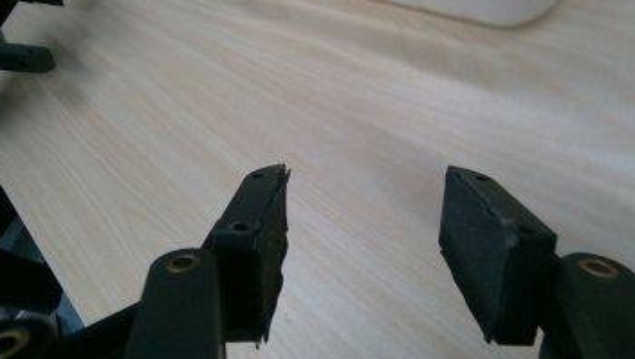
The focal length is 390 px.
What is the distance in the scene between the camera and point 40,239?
0.304 m

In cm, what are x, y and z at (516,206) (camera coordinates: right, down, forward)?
(4.0, 0.5, 7.8)

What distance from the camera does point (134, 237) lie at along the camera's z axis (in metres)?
0.258

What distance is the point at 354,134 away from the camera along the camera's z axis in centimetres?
20.4

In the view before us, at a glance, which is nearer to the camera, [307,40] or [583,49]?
[583,49]

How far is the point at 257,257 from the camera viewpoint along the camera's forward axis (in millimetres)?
72

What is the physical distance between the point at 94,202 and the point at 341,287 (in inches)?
7.98

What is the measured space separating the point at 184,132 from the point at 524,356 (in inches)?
8.85

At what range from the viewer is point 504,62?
17.7 centimetres

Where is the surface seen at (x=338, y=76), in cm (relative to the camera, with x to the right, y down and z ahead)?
(1.2, -5.8, 21.8)

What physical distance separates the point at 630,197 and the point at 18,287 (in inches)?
24.57

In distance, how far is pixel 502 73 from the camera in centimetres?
17.7

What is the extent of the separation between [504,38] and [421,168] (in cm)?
7.3

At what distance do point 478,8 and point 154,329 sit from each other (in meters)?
0.181

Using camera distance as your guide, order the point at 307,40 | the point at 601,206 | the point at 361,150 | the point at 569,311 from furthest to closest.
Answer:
1. the point at 307,40
2. the point at 361,150
3. the point at 601,206
4. the point at 569,311

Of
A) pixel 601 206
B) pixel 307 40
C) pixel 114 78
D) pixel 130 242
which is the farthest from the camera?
pixel 114 78

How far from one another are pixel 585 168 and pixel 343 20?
148 mm

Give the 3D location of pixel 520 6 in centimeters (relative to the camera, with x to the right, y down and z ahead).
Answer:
(8.8, -7.5, 16.4)

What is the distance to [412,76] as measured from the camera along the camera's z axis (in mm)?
197

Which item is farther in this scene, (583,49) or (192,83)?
(192,83)

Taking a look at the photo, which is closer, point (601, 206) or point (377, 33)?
point (601, 206)

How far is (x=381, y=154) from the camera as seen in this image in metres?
0.194

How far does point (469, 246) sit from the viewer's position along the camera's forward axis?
0.278 feet
